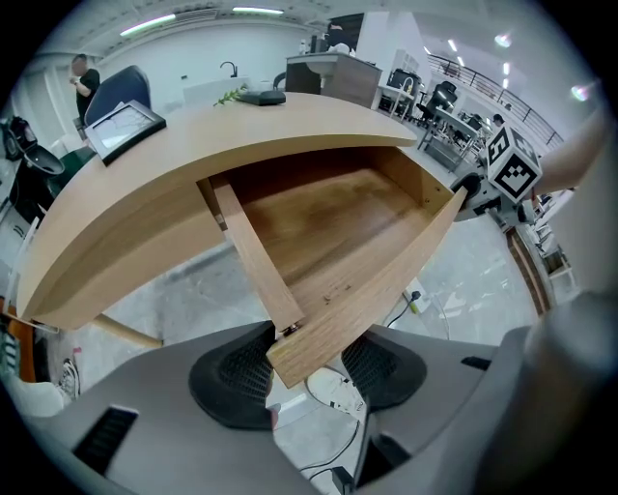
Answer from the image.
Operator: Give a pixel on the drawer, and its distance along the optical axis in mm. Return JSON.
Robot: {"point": [328, 232], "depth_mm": 149}
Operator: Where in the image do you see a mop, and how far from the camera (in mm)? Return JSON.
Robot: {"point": null, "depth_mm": null}
